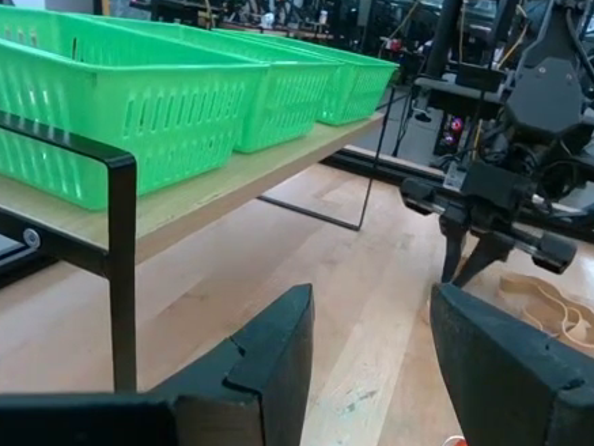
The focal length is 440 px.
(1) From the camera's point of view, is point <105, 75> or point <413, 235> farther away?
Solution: point <413, 235>
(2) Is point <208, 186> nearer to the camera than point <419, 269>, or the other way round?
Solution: point <208, 186>
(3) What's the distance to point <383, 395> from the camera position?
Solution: 30.3 cm
